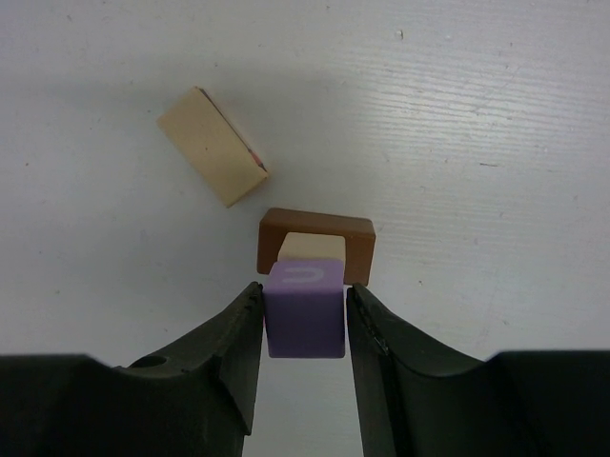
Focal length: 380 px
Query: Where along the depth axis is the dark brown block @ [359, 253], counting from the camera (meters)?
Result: about 0.191 meters
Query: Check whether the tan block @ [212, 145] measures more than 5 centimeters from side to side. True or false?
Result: false
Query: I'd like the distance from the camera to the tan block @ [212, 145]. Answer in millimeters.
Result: about 196 millimeters
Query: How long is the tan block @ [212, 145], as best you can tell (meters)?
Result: about 0.059 meters
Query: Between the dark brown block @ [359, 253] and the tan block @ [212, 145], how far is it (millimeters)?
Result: about 95 millimeters
